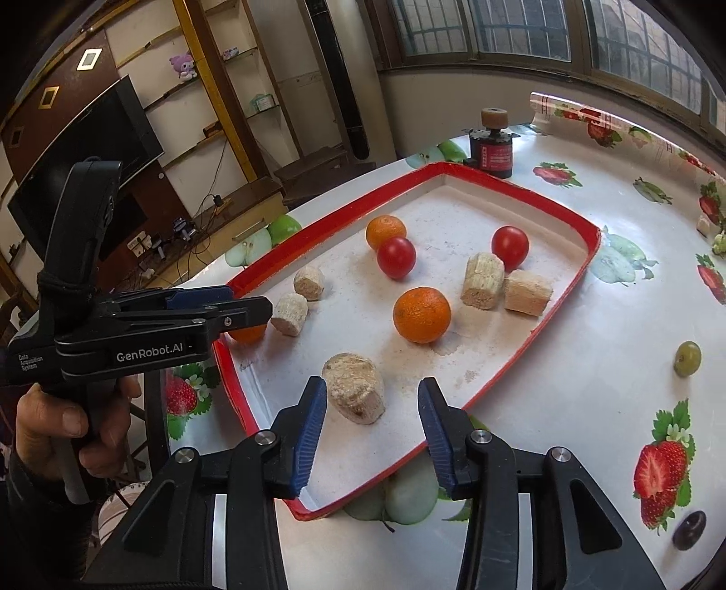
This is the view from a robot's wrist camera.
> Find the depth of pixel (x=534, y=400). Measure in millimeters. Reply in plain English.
That's 140 millimeters.
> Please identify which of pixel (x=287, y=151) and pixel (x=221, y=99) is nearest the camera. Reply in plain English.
Closer: pixel (x=221, y=99)
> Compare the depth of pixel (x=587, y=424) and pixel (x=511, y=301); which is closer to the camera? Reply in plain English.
Pixel (x=587, y=424) is in front.
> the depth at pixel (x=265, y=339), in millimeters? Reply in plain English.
Depth: 215 millimeters.
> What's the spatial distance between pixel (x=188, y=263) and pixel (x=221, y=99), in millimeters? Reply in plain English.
~1094 millimeters
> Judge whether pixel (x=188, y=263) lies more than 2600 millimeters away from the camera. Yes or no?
No
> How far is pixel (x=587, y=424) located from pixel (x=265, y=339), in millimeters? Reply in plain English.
239 millimeters or so.
